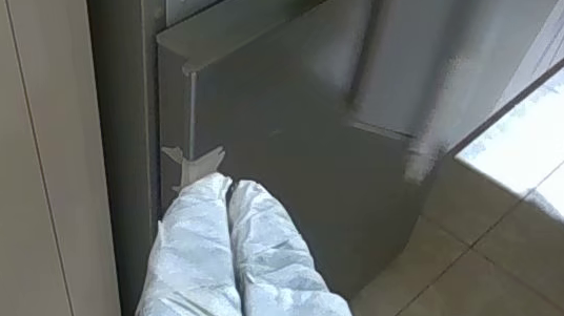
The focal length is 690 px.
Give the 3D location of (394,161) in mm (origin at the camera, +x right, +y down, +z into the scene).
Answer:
(150, 5, 1017)

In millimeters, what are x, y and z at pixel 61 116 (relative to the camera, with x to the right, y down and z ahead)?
(-184, -37, 558)

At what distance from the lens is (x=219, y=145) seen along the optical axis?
61.1 centimetres

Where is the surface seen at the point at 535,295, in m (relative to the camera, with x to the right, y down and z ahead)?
(0.472, 0.265, 1.392)

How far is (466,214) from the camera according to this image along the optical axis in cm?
151.3

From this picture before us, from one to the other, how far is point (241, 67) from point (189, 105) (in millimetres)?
55

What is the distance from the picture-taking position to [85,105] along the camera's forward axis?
0.577m

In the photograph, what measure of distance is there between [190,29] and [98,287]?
0.337 m

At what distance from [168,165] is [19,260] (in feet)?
0.551

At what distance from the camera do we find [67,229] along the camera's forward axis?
0.651 meters

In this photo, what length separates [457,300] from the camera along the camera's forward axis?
135.8 centimetres

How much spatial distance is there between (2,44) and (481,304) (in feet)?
3.646

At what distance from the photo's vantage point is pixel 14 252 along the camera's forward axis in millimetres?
603

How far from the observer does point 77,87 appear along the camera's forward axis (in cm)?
55.9

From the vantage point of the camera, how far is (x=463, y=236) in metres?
1.470

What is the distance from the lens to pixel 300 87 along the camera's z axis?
0.670 m

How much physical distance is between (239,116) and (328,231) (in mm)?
406
